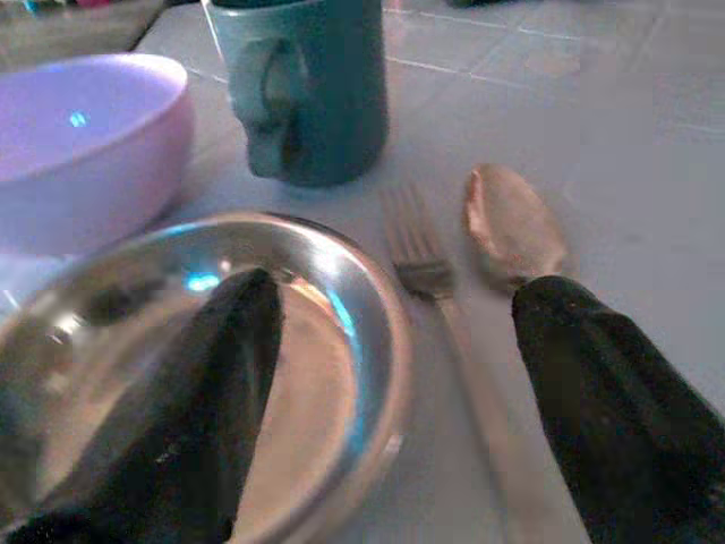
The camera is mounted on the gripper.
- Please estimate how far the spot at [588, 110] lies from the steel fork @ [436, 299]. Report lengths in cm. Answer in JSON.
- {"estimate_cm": 19.9}
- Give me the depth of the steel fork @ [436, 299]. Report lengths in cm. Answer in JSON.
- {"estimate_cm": 18.6}
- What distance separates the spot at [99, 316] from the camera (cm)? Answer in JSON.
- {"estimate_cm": 17.7}
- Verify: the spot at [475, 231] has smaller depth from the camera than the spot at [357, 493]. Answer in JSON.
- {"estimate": false}
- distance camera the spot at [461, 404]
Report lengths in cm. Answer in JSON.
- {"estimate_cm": 15.3}
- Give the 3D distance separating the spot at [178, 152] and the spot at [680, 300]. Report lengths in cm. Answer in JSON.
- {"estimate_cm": 22.5}
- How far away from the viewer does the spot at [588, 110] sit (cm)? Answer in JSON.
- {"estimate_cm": 29.8}
